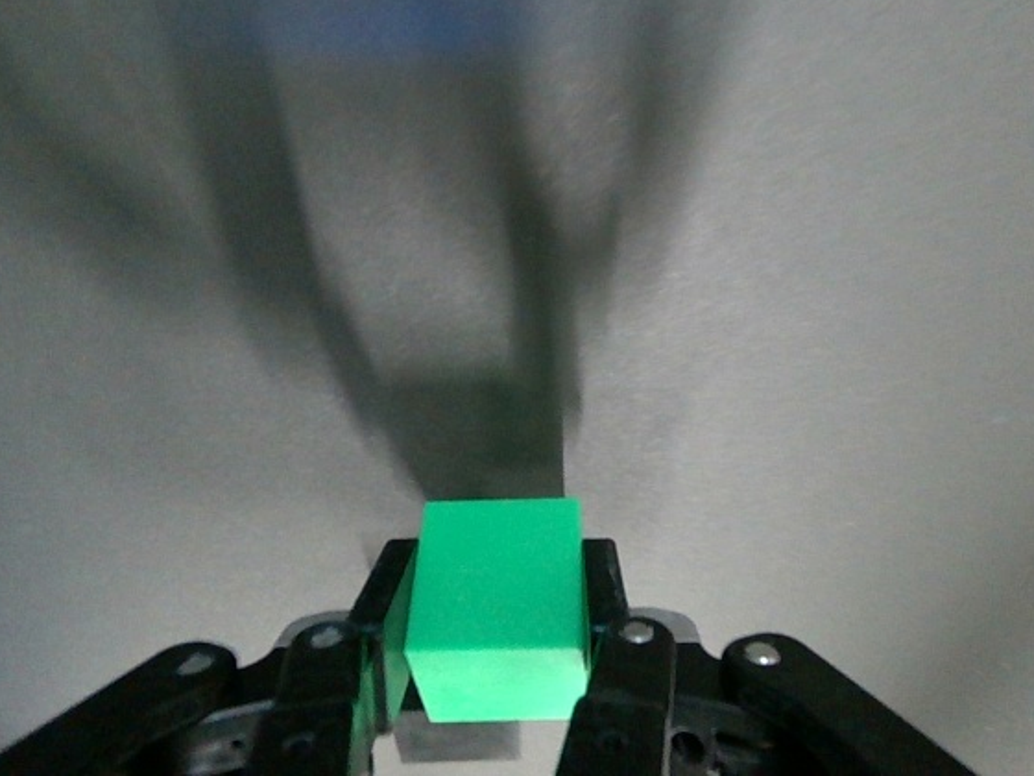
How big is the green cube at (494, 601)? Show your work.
Physical size ≈ 4.4 cm
Endpoints: (492, 501), (498, 721)
Apparent size = √((498 - 492)² + (721 - 501)²) = 220 px
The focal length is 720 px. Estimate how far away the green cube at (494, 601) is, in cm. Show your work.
Depth = focal length × physical size / apparent size = 720 × 4.4 / 220 = 14.4 cm
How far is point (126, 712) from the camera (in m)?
0.099
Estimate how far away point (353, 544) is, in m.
0.196
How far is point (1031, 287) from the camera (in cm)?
14.7
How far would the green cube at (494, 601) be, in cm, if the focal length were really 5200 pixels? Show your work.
Depth = focal length × physical size / apparent size = 5200 × 4.4 / 220 = 104.0 cm
